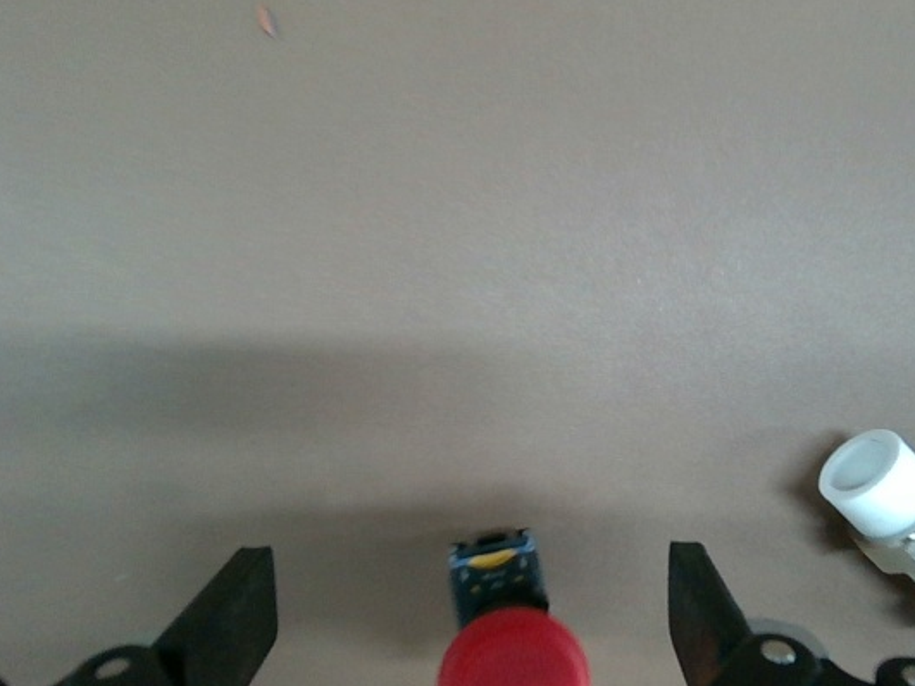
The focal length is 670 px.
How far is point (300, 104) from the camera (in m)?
0.236
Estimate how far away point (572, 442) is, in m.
0.244
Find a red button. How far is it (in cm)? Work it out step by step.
Position in the image: (514, 661)
Edge pixels: (443, 661), (586, 661)
Span in the image = 586 - 443 = 143 px
Physical span ≈ 3.7 cm
Distance from the camera = focal length · physical span / span in the image = 670 · 3.7 / 143 = 17.3 cm
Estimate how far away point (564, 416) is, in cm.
24.4
